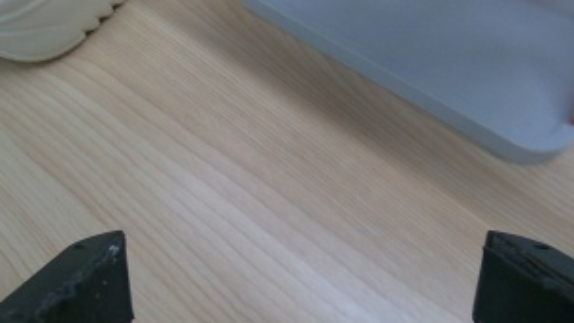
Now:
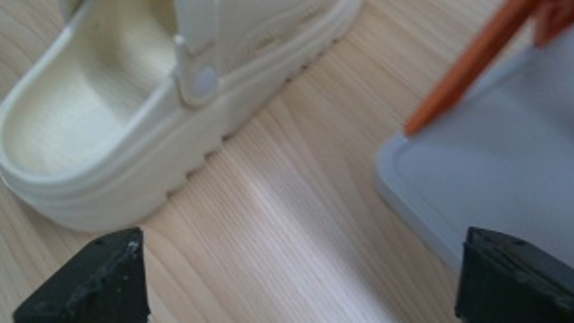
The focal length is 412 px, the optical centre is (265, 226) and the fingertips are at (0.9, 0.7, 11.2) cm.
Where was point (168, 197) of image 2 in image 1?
[87, 35]
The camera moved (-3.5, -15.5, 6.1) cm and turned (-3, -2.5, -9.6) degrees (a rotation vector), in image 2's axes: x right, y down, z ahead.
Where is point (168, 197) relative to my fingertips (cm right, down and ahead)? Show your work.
Match in image 1: (87, 35)
Lens distortion: small
With the camera's turn undone = (87, 35) rotated by (3, 2.5, 9.6) degrees = (140, -15)
Disparity in y = -15 − 197 = -212 px
Pixels from centre = -15 − 226 = -241 px
Depth = (focal length × move down − pixels from centre × move ahead) ÷ disparity = (412 × (-15.5) − (-241) × 6.1) ÷ (-212) = (-6386 − (-1470.1)) ÷ (-212) = -4915.9 ÷ (-212) = 23.2 cm
Right of the camera = (x − centre x) × depth ÷ focal length = (168 − 265) × 23.2 ÷ 412 = -5.5 cm
Down from the camera = (y − centre y) × depth ÷ focal length = (197 − 226) × 23.2 ÷ 412 = -1.6 cm
From the fingertips = (right, down, depth) − fingertips = (-5.5, -1.6, 23.2) − (0.9, 0.7, 11.2) = (-6.4, -2.3, 12.0) cm
Is that point where the fingertips would close? no
